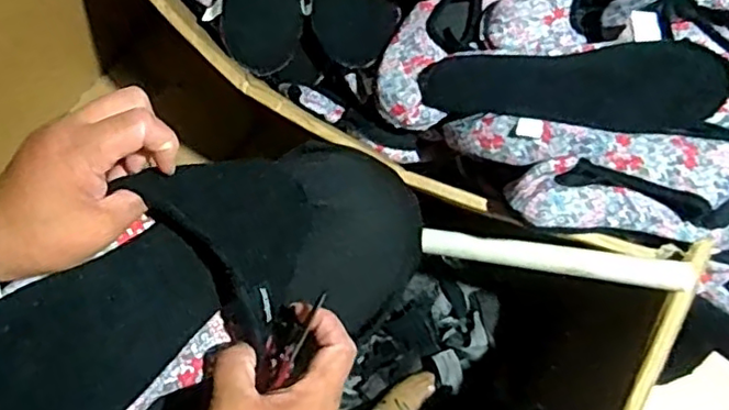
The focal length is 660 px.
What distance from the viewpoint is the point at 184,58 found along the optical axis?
0.861m

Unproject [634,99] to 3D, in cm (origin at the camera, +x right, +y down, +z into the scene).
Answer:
(24.4, -9.7, 61.9)

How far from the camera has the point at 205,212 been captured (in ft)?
1.264

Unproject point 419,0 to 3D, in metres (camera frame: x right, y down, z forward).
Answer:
(0.058, -0.218, 0.694)

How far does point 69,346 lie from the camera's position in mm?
356

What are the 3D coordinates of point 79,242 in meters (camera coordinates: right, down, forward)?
(-0.156, 0.020, 0.347)

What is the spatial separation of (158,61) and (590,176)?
575 mm

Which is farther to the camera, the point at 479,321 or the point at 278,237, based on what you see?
the point at 479,321

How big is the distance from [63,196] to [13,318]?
0.250ft

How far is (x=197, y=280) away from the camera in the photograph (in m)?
0.390

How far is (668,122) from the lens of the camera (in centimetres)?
63.2

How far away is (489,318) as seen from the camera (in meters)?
0.774

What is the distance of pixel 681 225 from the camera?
0.597 meters

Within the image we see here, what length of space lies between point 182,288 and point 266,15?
42.8 centimetres

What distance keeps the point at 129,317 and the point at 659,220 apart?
44.6 cm

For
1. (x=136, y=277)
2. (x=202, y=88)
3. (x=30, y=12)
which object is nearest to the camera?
(x=136, y=277)

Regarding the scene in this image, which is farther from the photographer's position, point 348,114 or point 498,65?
point 348,114

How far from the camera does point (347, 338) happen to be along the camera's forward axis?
39.5cm

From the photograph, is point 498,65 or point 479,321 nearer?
point 498,65

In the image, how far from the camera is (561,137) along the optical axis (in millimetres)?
614

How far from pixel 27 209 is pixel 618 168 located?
480 millimetres

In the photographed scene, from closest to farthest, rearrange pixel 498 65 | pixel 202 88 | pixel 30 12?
pixel 498 65
pixel 30 12
pixel 202 88
